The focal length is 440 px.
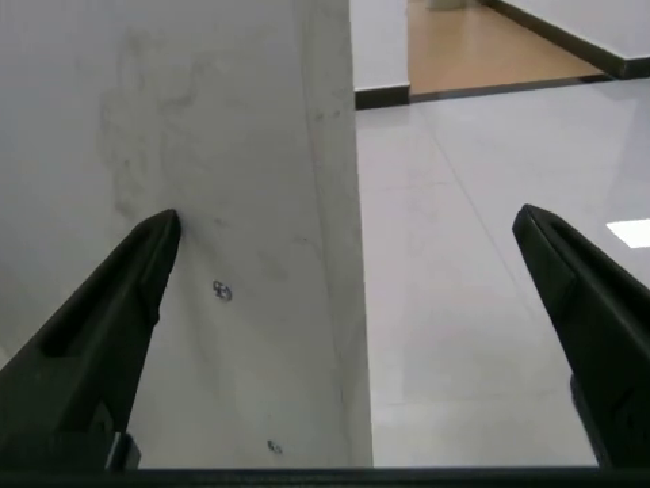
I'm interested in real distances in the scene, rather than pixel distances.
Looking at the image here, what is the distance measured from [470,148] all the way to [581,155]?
34.9 centimetres

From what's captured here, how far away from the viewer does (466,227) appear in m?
1.22

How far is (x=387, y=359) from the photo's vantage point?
0.90 meters

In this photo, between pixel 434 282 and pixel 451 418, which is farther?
pixel 434 282

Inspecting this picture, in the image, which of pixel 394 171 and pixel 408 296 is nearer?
pixel 408 296

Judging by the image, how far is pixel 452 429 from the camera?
0.76m

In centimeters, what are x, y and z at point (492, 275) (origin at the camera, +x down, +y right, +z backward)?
(7.7, 39.8, -107.5)

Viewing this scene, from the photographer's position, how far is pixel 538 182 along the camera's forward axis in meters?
1.37

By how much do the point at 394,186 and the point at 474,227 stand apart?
0.957 feet

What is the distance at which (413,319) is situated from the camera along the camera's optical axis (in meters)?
0.98

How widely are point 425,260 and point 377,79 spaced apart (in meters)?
1.13

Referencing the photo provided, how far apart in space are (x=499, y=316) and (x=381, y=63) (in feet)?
4.48

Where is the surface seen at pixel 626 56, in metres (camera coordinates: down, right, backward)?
(-0.840, 1.348, -2.032)

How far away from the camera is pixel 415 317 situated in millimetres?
985

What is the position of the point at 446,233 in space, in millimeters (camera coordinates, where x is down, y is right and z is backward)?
(-26, 322, -1205)

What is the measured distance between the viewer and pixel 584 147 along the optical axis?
1.51 m

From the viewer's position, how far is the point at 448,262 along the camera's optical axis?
3.668ft

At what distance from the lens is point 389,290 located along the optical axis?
105.1 centimetres

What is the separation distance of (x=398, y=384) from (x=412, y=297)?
0.23 meters

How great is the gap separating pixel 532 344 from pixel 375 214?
0.56 meters

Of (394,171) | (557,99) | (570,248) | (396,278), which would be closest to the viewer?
(570,248)

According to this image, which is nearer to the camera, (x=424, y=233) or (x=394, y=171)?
(x=424, y=233)

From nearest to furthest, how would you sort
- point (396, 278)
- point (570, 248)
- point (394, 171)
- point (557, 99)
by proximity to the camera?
point (570, 248), point (396, 278), point (394, 171), point (557, 99)
